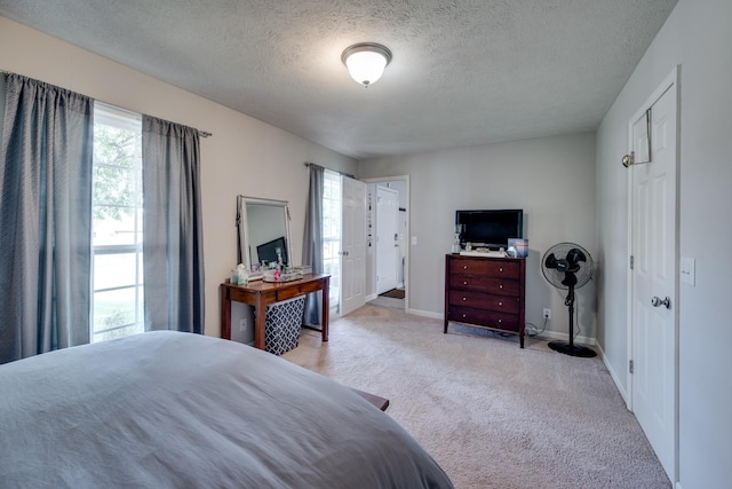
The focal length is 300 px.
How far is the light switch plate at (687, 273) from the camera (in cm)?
138.5
